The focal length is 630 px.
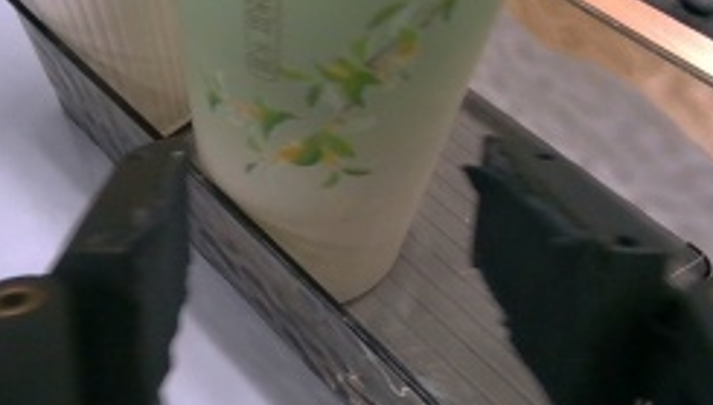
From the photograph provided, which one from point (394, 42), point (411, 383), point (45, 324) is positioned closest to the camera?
point (45, 324)

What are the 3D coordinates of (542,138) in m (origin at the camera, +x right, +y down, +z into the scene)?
(0.084, -0.030, 0.300)

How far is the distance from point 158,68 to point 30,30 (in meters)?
0.049

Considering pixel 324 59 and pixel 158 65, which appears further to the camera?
pixel 158 65

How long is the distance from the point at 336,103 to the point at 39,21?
14.0 cm

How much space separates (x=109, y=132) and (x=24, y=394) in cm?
20.2

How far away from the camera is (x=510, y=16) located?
26.5cm

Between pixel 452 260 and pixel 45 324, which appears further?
pixel 452 260

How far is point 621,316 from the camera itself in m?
0.077

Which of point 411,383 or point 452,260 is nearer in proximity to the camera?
point 411,383

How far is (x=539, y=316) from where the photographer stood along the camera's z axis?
0.086m

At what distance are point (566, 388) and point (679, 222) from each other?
0.225m

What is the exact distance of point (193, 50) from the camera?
13.9cm

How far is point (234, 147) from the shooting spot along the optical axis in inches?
6.19

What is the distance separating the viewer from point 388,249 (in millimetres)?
222

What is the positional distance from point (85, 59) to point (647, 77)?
0.677 feet

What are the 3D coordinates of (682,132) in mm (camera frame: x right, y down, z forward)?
(120, -27, 250)

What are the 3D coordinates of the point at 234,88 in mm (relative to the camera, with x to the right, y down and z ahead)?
(-27, -25, 136)

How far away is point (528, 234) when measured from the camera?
8.7cm

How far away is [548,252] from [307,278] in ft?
0.334

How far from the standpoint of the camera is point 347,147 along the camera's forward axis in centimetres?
14.6

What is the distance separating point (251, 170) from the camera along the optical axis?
163 mm

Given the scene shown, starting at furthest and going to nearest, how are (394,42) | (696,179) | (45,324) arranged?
(696,179) → (394,42) → (45,324)
